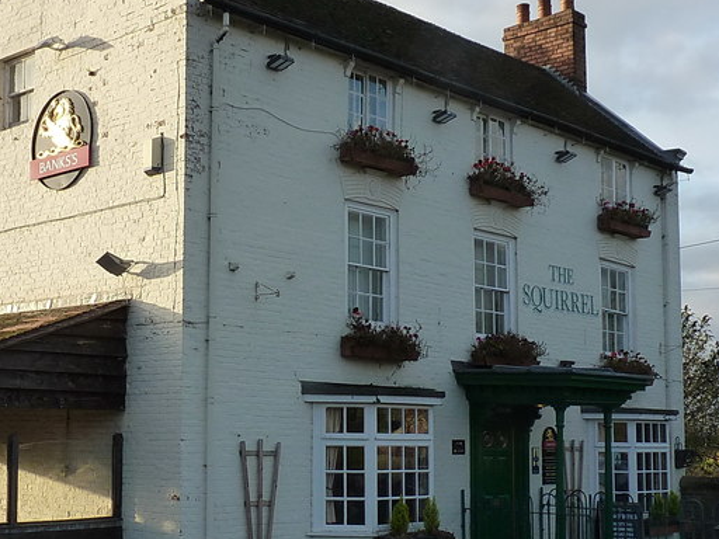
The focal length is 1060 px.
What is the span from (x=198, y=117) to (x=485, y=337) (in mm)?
6076

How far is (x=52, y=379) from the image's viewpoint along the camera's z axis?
39.3 ft

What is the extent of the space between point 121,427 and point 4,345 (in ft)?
6.91

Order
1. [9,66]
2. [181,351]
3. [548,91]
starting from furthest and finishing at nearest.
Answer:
1. [548,91]
2. [9,66]
3. [181,351]

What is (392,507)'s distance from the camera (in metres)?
14.5

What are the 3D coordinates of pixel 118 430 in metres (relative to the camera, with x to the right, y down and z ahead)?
(-2.98, 2.00, 12.90)

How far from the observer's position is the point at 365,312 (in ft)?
48.6

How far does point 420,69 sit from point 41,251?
605cm

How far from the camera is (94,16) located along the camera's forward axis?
1420 centimetres

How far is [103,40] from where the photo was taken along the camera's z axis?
46.0ft

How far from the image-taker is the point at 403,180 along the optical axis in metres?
15.5

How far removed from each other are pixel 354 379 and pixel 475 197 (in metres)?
3.96

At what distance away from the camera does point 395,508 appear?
47.0ft

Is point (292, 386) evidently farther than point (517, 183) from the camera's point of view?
No

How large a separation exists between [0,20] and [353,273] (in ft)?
21.6

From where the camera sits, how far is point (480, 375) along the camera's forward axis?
15.9m

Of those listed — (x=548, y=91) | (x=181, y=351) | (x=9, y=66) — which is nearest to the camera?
(x=181, y=351)

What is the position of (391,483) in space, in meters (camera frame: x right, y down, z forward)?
(0.42, 2.93, 14.61)

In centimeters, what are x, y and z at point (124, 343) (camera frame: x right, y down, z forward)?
(-291, 91, 1291)

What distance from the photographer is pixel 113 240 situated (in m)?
13.4

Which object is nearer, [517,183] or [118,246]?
[118,246]

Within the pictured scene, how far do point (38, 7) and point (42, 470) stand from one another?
21.7 feet

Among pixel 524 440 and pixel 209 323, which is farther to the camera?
pixel 524 440
